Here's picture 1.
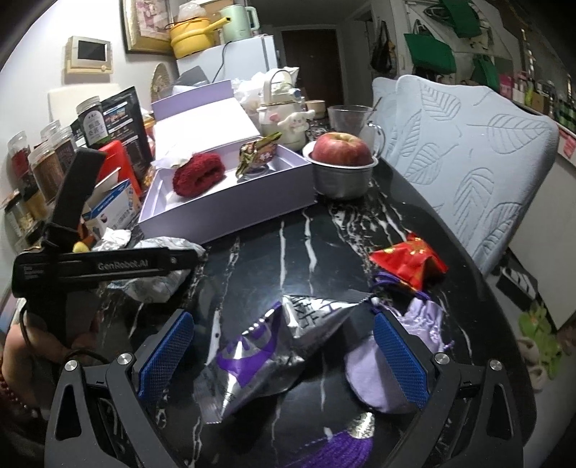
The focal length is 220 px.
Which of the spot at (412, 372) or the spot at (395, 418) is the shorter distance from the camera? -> The spot at (412, 372)
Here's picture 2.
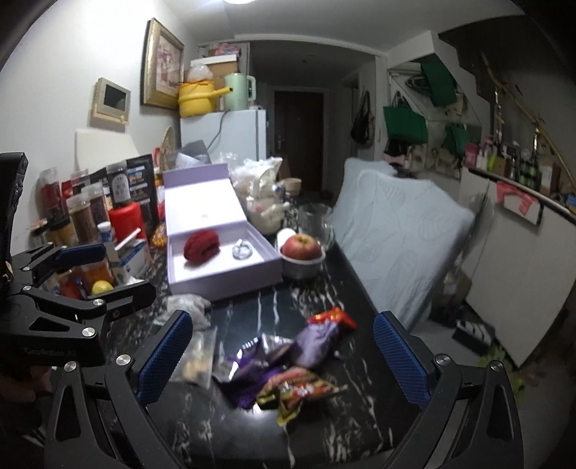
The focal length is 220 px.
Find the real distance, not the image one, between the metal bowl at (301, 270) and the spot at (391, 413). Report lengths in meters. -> 0.301 m
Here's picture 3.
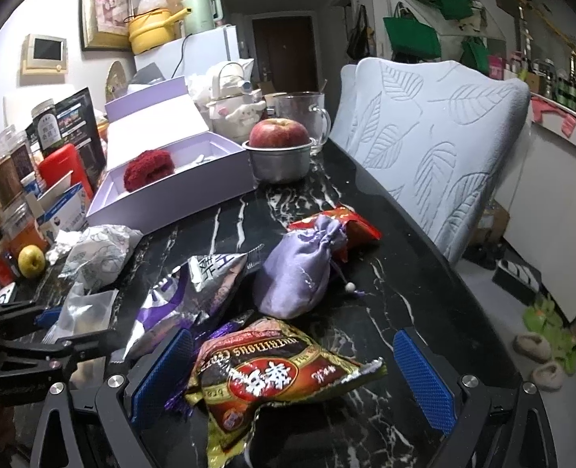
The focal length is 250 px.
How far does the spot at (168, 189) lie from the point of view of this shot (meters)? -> 0.266 m
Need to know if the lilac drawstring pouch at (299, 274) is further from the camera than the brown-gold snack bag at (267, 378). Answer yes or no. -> Yes
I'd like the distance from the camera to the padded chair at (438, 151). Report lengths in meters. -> 0.333 m
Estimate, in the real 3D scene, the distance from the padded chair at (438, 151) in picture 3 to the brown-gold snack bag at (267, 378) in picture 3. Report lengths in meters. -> 0.407 m
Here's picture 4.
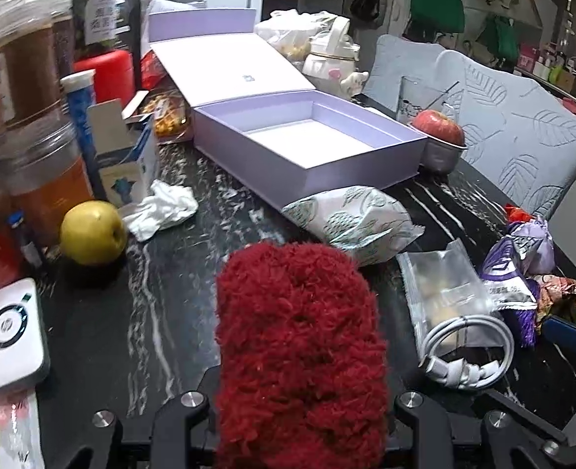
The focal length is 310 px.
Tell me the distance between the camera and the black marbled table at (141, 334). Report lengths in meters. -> 0.179 m
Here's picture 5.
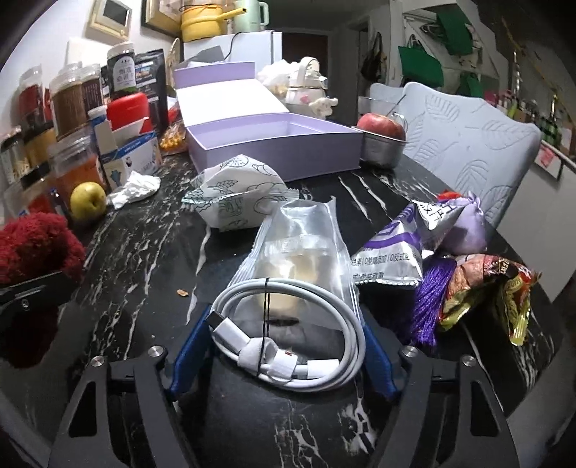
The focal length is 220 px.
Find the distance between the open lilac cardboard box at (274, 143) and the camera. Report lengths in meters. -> 0.228 m
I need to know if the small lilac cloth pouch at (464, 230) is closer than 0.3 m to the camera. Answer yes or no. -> Yes
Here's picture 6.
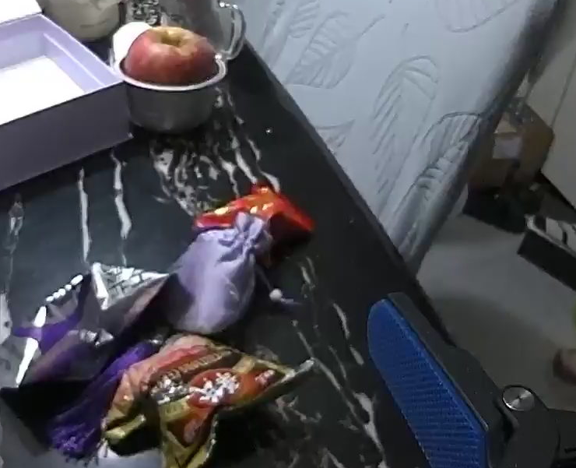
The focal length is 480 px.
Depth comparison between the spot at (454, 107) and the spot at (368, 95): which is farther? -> The spot at (368, 95)
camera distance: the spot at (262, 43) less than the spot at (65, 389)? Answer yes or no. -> No
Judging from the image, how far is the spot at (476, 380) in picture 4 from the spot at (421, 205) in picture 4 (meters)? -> 0.223 m
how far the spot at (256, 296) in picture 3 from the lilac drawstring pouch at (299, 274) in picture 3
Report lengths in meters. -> 0.035 m
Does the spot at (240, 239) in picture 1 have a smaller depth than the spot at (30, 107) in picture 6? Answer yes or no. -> Yes
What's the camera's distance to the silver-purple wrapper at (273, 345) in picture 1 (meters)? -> 0.117 m
